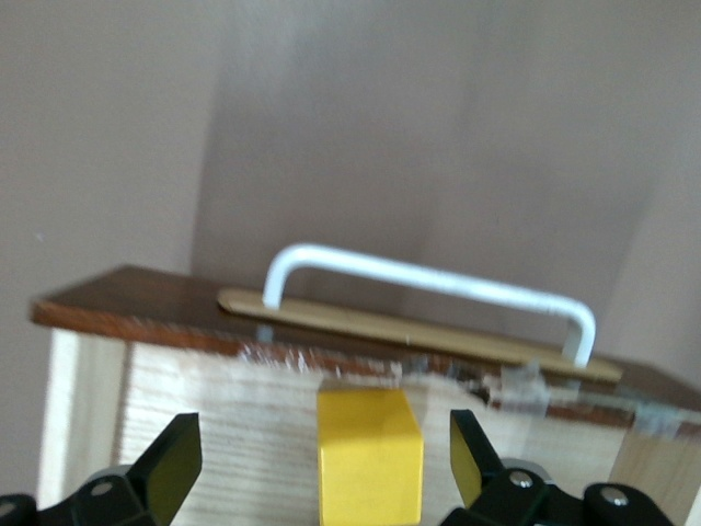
Q: If a printer prints this photo starting from its top edge, which of the handle seen at (429, 281) or the block seen at (369, 456) gets printed first? Return JSON.
A: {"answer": "the handle"}
Q: Which direction, left or right, do you sweep the handle seen at (429, 281) to get it closer to the gripper, as the camera sees it? Return JSON.
A: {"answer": "left"}
Q: Taking the top-left corner as the origin, which would have the minimum y pixel coordinate, the handle seen at (429, 281) or the block seen at (369, 456)? Return JSON.
A: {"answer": "the handle"}
